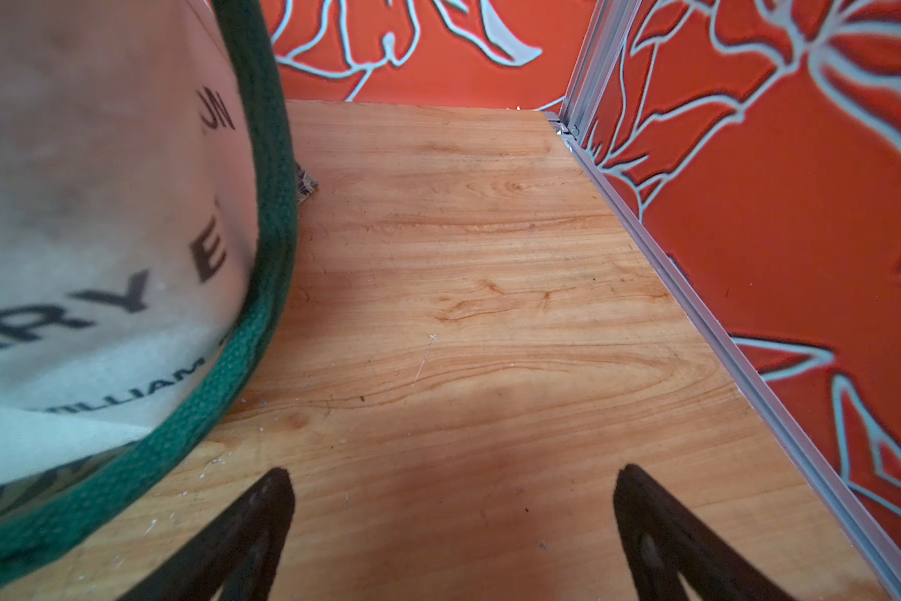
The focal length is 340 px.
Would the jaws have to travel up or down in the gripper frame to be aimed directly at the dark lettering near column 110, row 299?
Up.
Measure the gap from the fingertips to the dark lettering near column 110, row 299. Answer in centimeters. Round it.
10 cm.
